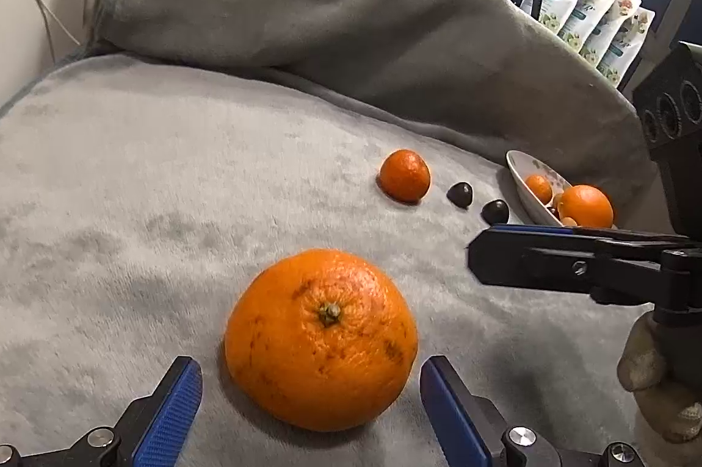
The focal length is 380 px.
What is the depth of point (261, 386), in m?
0.12
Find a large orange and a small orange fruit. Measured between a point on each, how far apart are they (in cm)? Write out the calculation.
Large orange: at (320, 341), depth ≈ 11.6 cm
Small orange fruit: at (405, 175), depth ≈ 26.4 cm
Difference in the image plane ≈ 11.1 cm
Depth difference = 26.4 − 11.6 = 14.8 cm
Distance = √(difference in the image plane² + depth difference²) = √(11.1² + 14.8²) = 18.5 cm
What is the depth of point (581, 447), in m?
0.17
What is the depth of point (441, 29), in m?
0.32
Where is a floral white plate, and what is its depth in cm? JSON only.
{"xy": [524, 164], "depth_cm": 40.5}
